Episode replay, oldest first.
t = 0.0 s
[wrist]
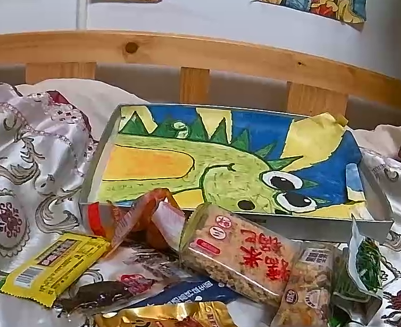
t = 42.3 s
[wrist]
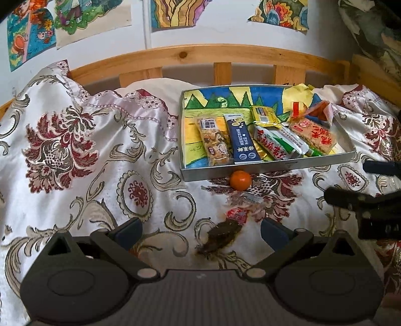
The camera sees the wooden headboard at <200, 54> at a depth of 39.9 centimetres.
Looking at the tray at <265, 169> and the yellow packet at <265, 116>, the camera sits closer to the tray.
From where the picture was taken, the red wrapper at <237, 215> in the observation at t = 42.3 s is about 23.2 centimetres away.
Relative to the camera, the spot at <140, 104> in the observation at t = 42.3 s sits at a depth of 36.7 centimetres.
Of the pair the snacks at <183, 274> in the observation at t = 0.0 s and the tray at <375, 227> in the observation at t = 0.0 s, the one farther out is the tray.
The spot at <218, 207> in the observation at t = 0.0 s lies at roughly 35.4 centimetres from the camera.
